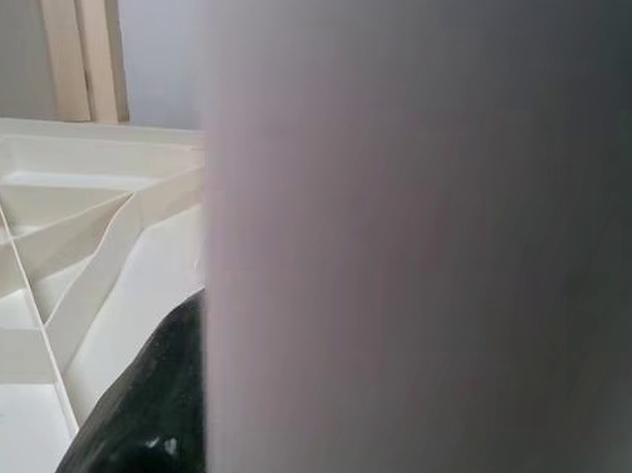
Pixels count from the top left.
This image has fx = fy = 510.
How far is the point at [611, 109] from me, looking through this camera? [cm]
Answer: ~5 cm
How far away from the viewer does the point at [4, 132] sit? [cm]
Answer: ~47 cm
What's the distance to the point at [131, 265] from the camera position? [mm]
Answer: ~342 mm
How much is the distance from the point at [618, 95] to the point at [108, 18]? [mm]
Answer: ~597 mm
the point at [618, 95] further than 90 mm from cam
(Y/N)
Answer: N
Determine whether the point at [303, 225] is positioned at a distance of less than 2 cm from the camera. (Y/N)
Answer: N
